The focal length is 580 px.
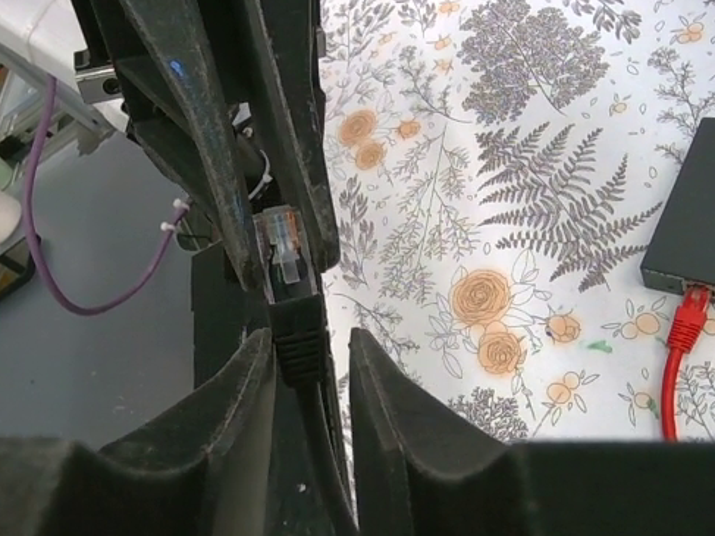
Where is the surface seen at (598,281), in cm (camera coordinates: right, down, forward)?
(14.2, 0.8, 35.0)

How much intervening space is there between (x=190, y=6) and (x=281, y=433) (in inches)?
13.27

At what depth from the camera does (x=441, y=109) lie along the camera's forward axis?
480mm

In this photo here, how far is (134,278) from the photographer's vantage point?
0.589m

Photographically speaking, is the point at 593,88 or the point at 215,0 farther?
the point at 593,88

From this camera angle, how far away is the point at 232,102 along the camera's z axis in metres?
0.182

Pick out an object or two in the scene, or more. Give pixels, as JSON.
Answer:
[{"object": "clear plug", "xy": [284, 237]}]

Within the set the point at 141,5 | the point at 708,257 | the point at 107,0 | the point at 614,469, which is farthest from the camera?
the point at 708,257

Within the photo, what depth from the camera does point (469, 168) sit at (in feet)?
1.432

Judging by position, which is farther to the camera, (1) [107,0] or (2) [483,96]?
(2) [483,96]

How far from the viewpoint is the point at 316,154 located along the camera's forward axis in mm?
131

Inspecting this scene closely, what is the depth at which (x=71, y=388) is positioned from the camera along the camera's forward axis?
1.831 feet

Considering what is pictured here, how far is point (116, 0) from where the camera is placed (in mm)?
147

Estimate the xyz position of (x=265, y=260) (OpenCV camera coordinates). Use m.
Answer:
(-0.022, -0.002, 0.133)

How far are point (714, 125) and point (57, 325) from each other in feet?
2.054

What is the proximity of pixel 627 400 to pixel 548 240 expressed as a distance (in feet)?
0.365

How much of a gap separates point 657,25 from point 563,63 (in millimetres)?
64

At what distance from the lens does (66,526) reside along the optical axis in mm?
32
